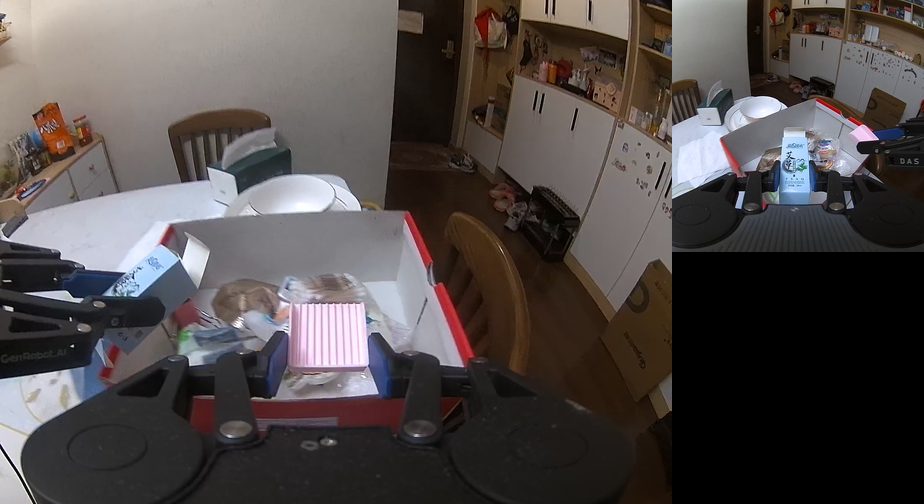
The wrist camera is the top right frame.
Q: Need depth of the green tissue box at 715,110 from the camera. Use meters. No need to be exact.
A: approximately 0.41 m
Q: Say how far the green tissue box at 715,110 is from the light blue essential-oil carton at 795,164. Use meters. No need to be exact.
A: approximately 0.38 m
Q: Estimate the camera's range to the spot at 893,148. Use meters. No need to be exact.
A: approximately 0.13 m
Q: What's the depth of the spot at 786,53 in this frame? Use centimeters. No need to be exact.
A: approximately 247 cm
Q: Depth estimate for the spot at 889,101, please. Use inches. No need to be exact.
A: approximately 53 in
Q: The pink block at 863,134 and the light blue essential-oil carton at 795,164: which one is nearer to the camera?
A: the light blue essential-oil carton
